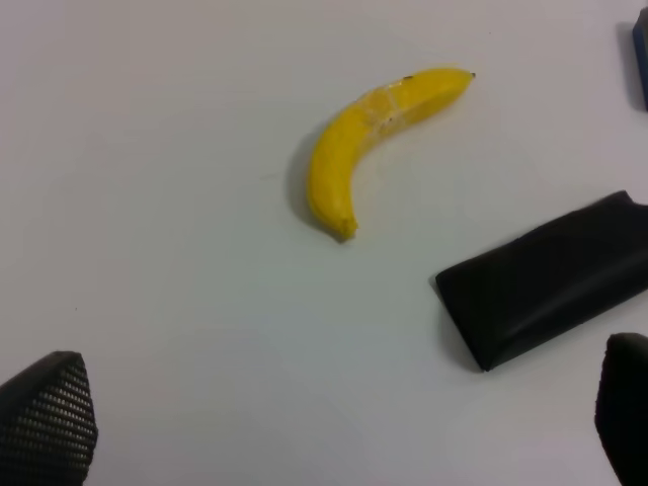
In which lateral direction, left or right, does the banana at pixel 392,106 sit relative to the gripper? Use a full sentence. The banana at pixel 392,106 is positioned to the gripper's right.
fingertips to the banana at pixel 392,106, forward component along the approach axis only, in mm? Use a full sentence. Counting only the direction the gripper points, the banana at pixel 392,106 is ahead of the jaw tips by 356 mm.
